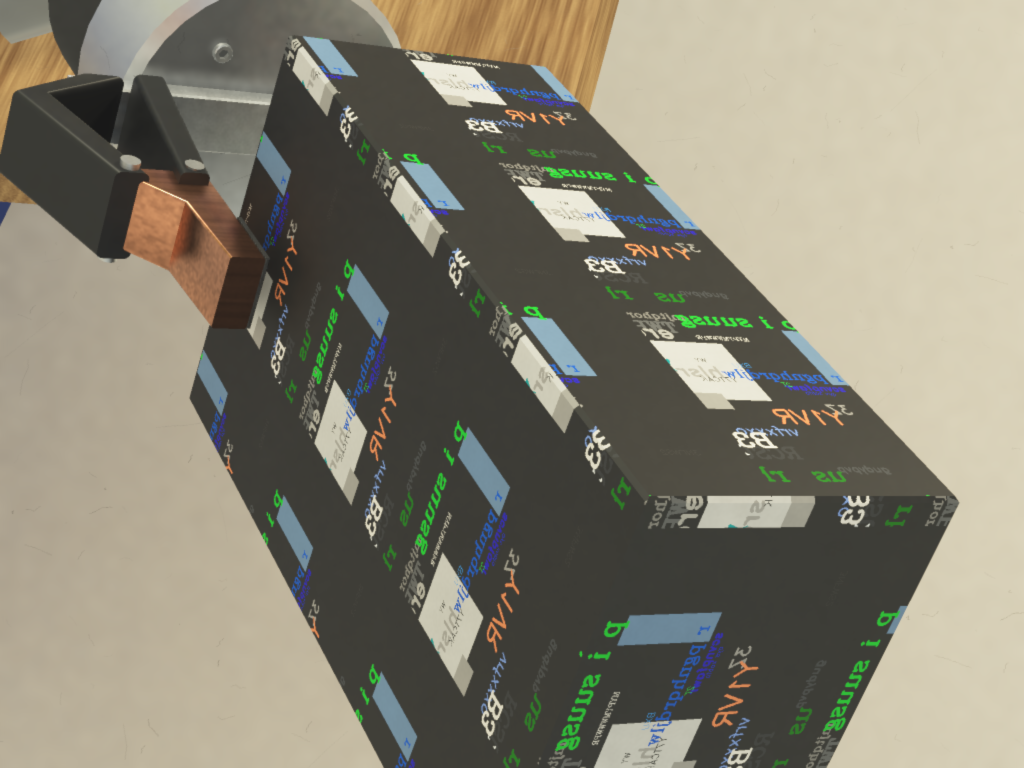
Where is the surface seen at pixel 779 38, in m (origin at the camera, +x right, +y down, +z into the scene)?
(0.240, -0.310, 1.827)

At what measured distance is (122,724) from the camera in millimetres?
1487

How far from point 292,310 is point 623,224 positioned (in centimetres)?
7.6

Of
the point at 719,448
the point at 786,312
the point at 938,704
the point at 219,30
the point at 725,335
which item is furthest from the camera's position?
the point at 786,312

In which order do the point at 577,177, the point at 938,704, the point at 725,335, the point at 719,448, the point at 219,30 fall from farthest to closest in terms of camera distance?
the point at 938,704 > the point at 219,30 > the point at 577,177 > the point at 725,335 > the point at 719,448

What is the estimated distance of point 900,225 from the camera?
1.676m

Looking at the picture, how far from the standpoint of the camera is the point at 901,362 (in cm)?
159.2

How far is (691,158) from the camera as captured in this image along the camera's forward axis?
1.752 meters

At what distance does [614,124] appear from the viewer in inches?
70.44

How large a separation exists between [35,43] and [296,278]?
448mm

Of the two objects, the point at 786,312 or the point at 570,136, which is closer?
the point at 570,136

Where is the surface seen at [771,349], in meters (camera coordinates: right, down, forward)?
(0.048, -0.006, 0.377)

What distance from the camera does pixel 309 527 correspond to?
422 mm

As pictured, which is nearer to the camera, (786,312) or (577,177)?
(577,177)

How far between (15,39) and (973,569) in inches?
39.59

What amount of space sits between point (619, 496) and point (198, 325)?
1.418 meters

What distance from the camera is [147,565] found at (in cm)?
156.9

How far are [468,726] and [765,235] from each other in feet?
4.452

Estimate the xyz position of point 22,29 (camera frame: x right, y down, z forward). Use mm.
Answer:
(-148, -107, 615)

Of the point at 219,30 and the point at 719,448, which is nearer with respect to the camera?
the point at 719,448

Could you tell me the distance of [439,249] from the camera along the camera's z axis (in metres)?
0.377

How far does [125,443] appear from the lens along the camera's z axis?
164.5cm

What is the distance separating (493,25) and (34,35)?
0.756ft
